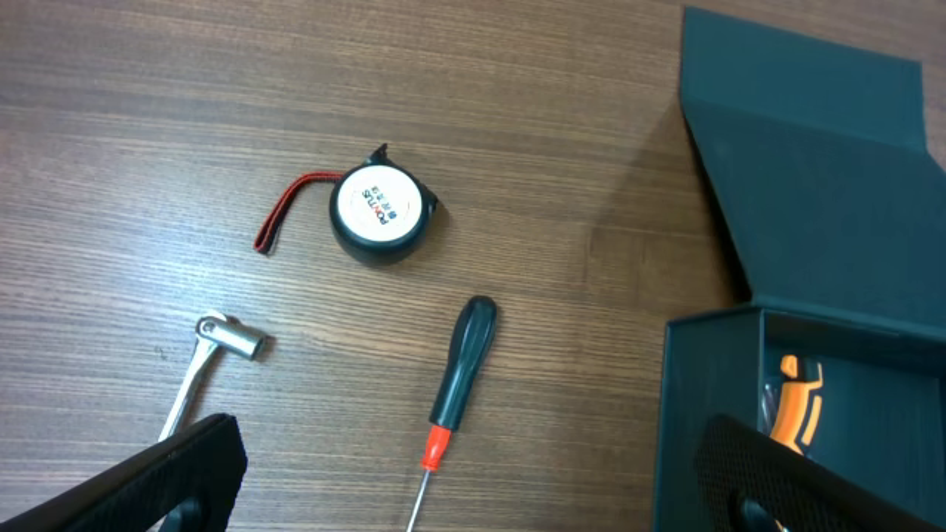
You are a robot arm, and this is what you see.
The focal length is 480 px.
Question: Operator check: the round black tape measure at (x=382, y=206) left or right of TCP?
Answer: Looks like left.

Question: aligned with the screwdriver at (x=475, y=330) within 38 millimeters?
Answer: no

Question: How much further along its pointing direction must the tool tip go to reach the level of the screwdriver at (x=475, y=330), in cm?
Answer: 15.5 centimeters from the fingertips.

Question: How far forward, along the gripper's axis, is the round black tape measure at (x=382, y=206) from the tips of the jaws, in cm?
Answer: Estimated 17.4 centimeters.

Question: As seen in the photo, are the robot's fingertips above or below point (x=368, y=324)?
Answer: The robot's fingertips appear below point (x=368, y=324) in the photo.

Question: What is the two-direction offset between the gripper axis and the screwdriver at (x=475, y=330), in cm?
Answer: Go 0.1 centimeters to the right and 7.7 centimeters down.

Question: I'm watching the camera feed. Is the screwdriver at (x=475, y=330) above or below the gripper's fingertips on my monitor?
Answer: The screwdriver at (x=475, y=330) appears above the gripper's fingertips in the picture.

